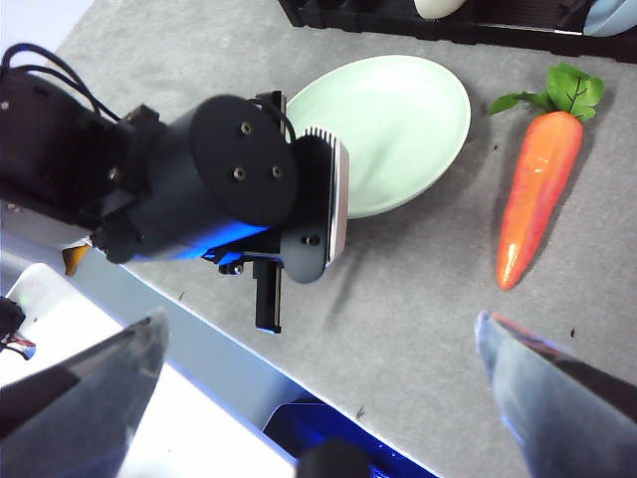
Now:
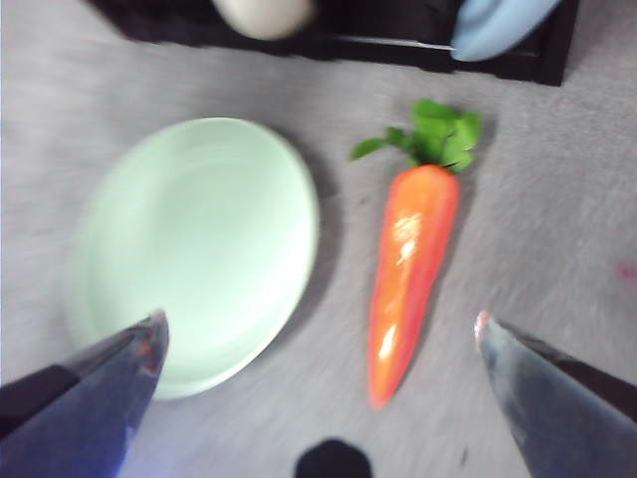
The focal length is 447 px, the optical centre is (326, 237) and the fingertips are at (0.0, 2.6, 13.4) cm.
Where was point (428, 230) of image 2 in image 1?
[557, 158]
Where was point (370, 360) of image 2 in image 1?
[498, 256]
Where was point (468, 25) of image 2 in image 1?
[598, 16]
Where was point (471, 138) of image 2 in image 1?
[596, 98]
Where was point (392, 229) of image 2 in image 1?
[527, 157]
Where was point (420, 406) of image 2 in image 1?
[537, 296]
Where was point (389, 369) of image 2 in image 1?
[514, 263]
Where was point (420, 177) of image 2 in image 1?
[553, 119]
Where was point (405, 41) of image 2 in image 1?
[542, 28]
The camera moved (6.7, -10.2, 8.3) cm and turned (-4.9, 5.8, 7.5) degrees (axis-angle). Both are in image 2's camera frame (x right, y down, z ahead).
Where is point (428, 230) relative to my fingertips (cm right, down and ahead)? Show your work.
In image 1: (557, 158)
Lens distortion: small
Corrected for the turn = (557, 158) rotated by (4.9, -5.8, -7.5) degrees = (492, 96)
Shift in y = 96 - 230 = -134 px
Pixels from centre = 96 - 237 = -141 px
Depth = (focal length · move down - pixels from centre · move ahead) / shift = (447 · (-10.2) - (-141) · 8.3) / (-134) = (-4559.4 - (-1170.3)) / (-134) = -3389.1 / (-134) = 25.3 cm
Right of the camera = (x - centre x) · depth / focal length = (428 - 326) · 25.3 / 447 = 5.8 cm
Down from the camera = (y - centre y) · depth / focal length = (230 - 237) · 25.3 / 447 = -0.4 cm
Offset = (right, down, depth) - fingertips = (5.8, -0.4, 25.3) - (0.0, 2.6, 13.4) = (5.8, -3.0, 11.9) cm
Would closing now pinch that exact spot? no
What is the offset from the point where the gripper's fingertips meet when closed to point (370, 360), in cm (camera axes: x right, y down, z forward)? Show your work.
In image 1: (498, 256)
Lens distortion: small
Corrected for the turn = (498, 256) rotated by (4.9, -5.8, -7.5) degrees = (447, 199)
Shift in y = 199 - 360 = -161 px
Pixels from centre = 199 - 237 = -38 px
Depth = (focal length · move down - pixels from centre · move ahead) / shift = (447 · (-10.2) - (-38) · 8.3) / (-161) = (-4559.4 - (-315.4)) / (-161) = -4244 / (-161) = 26.4 cm
Right of the camera = (x - centre x) · depth / focal length = (370 - 326) · 26.4 / 447 = 2.6 cm
Down from the camera = (y - centre y) · depth / focal length = (360 - 237) · 26.4 / 447 = 7.3 cm
Offset = (right, down, depth) - fingertips = (2.6, 7.3, 26.4) - (0.0, 2.6, 13.4) = (2.6, 4.7, 13.0) cm
Would closing now pinch that exact spot? no
